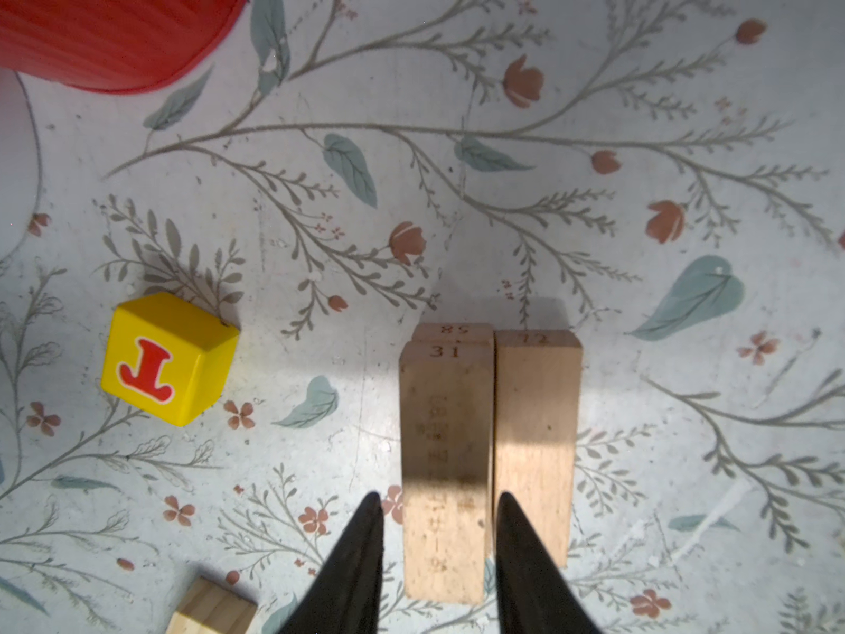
From the camera's view, a person staring at the yellow block seen at (170,348) hears 'look at the numbered plank seen at (445,373)'. Which way do they turn, right or left? Right
Would the yellow block seen at (170,348) get closer to the centre if the camera's view shifted right? No
